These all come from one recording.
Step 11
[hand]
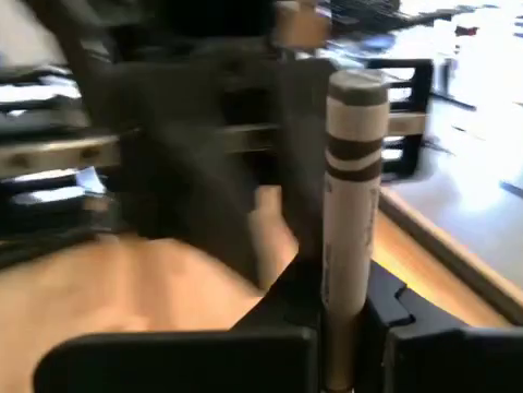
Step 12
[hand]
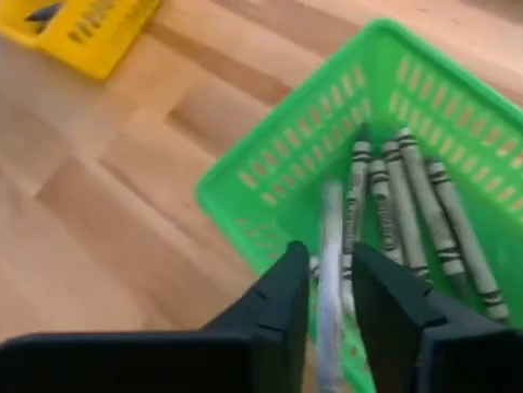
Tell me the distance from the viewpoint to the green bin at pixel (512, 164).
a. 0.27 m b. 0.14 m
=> b
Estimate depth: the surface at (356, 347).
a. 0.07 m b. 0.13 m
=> b
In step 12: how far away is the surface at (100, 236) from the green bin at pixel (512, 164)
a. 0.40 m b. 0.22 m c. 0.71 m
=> b
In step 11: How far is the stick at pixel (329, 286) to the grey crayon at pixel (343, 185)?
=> 0.02 m
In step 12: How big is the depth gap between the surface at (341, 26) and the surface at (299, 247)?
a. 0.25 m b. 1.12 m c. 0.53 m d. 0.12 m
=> d
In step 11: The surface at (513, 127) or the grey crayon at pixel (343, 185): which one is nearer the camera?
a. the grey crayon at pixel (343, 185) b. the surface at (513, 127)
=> a
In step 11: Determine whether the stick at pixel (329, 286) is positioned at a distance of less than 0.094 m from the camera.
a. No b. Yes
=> b
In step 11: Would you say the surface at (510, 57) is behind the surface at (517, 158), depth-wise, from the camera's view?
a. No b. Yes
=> b
